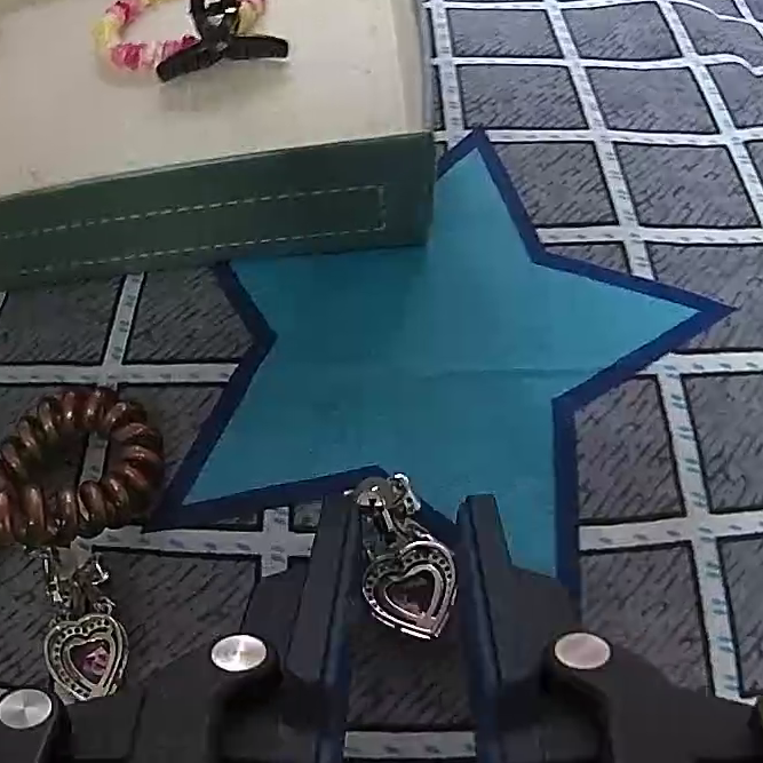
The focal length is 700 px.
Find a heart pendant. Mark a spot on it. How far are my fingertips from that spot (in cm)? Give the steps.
Where the fingertips would meet: pixel (409, 536), depth: about 12.9 cm
Heart pendant: pixel (412, 593), depth: about 12.3 cm
Ahead = object depth - fingertip depth = 12.3 - 12.9 = -0.6 cm
Right of the fingertips: about 0.1 cm
Down from the fingertips: about 0.9 cm
Straight-line distance = sqrt(ahead^2 + right^2 + down^2) = sqrt((-0.6)^2 + 0.1^2 + 0.9^2) = 1.1 cm
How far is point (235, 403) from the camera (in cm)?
15.2
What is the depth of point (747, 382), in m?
0.148
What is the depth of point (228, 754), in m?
0.064
